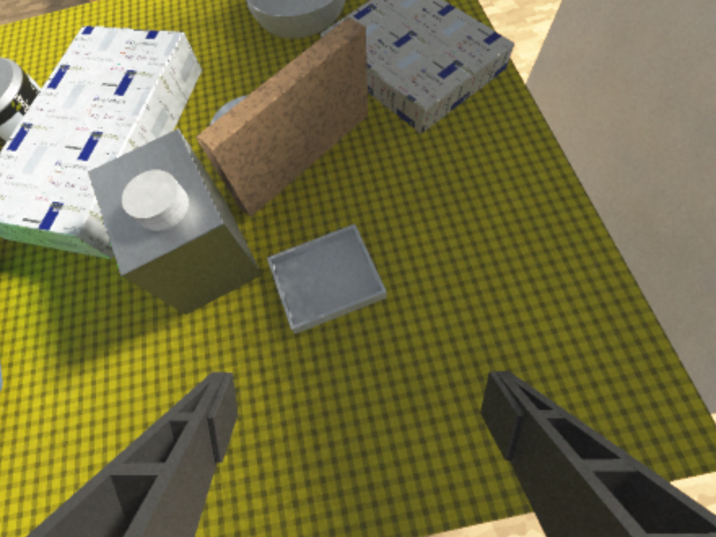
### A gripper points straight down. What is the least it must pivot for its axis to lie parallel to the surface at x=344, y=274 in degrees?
90

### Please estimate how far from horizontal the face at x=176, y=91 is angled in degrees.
90

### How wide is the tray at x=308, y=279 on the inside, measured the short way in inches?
2.1

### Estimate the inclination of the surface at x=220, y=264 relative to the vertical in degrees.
0

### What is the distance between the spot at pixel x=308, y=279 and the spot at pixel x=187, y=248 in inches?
3.5

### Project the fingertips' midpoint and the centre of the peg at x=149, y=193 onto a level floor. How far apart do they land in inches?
6.2

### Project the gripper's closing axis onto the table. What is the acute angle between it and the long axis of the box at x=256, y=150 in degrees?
45

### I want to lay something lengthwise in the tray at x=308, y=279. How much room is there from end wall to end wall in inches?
2.5

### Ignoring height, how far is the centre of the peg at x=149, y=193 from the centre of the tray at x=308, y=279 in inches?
3.5

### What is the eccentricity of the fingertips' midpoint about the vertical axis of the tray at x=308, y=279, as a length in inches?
3.7

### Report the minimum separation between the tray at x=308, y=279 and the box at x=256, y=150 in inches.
1.8

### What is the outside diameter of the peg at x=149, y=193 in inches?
1.2

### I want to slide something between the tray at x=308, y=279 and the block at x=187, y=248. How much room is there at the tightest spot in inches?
0.4

